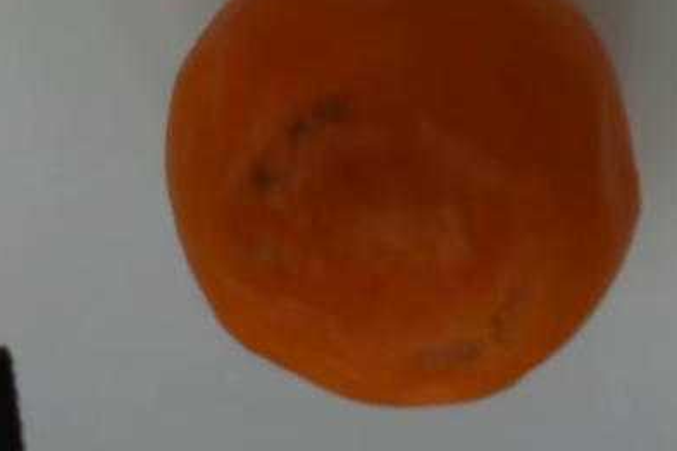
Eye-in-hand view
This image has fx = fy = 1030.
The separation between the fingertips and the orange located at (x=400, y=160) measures 3 cm.
